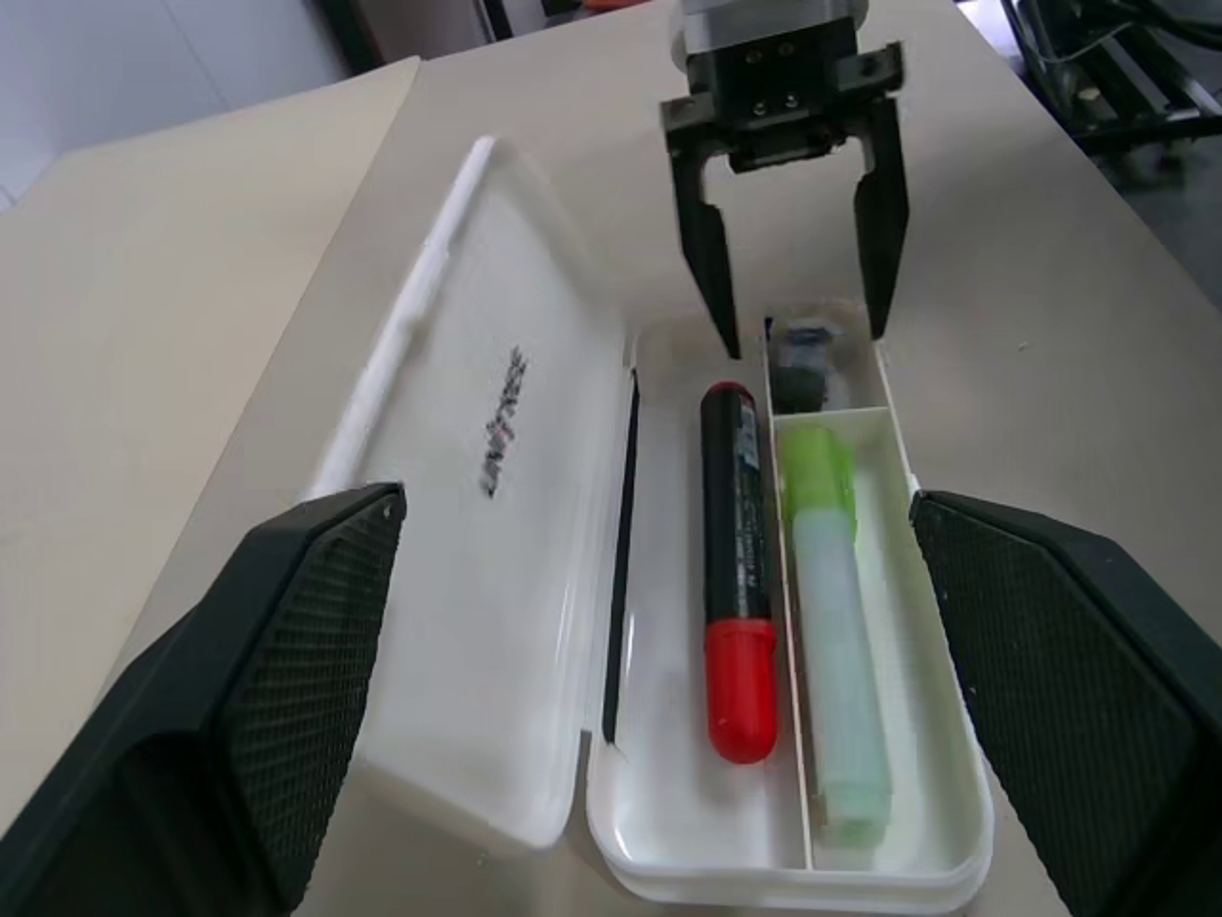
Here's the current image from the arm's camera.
How wide does the red marker measure? Round it.
2 cm.
What's the distance from my viewpoint to the red marker? Round it.
21 cm.
